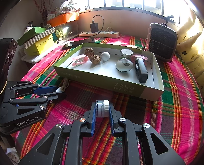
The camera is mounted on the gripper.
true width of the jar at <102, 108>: 0.018 metres
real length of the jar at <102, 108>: 0.026 metres
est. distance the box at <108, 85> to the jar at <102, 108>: 0.047 metres
